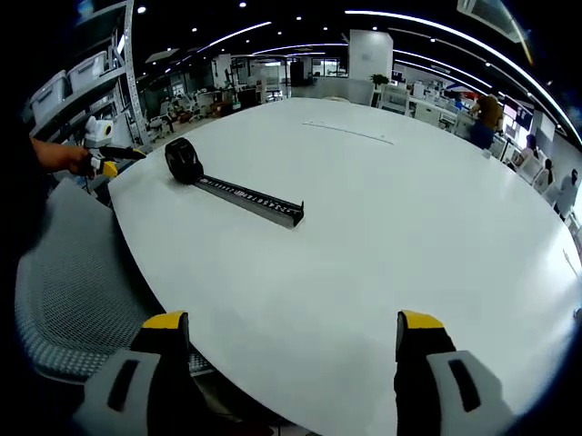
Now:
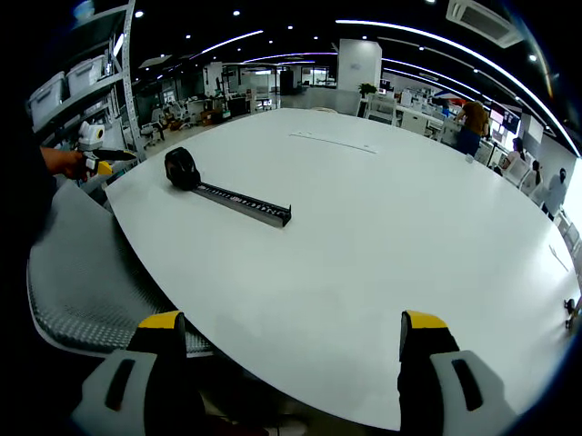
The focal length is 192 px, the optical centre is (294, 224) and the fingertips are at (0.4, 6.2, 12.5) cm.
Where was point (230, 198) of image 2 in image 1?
[234, 192]
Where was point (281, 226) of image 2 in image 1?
[292, 226]
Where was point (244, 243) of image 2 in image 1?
[249, 246]
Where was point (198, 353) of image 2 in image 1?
[198, 372]
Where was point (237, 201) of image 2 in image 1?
[242, 196]
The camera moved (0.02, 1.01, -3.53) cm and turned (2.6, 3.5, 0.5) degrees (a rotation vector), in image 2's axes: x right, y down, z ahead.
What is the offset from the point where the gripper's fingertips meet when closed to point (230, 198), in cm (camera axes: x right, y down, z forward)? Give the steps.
Same point in image 1: (234, 192)
Lens distortion: small
Corrected for the turn = (234, 192) rotated by (-2.6, -3.5, -0.5) degrees = (221, 201)
Disparity in x = 221 - 230 = -9 px, too small to triangulate
Depth ~ 31.4 cm
Right of the camera ~ -11.0 cm
Down from the camera ~ -4.4 cm
Offset = (right, down, depth) - fingertips = (-11.0, -4.4, 31.4) - (0.4, 6.2, 12.5) = (-11.4, -10.6, 18.9) cm
Between the fingers? no
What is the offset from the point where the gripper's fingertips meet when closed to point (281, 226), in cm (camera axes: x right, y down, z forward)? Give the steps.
Same point in image 1: (292, 226)
Lens distortion: small
Corrected for the turn = (292, 226) rotated by (-2.6, -3.5, -0.5) degrees = (280, 235)
Disparity in y = 235 - 226 = 9 px, too small to triangulate
Depth ~ 27.9 cm
Right of the camera = (x - centre x) * depth / focal length = (281 - 294) * 27.9 / 192 = -1.9 cm
Down from the camera = (y - centre y) * depth / focal length = (226 - 224) * 27.9 / 192 = 0.3 cm
Offset = (right, down, depth) - fingertips = (-1.9, 0.3, 27.9) - (0.4, 6.2, 12.5) = (-2.3, -5.9, 15.4) cm
Between the fingers? no
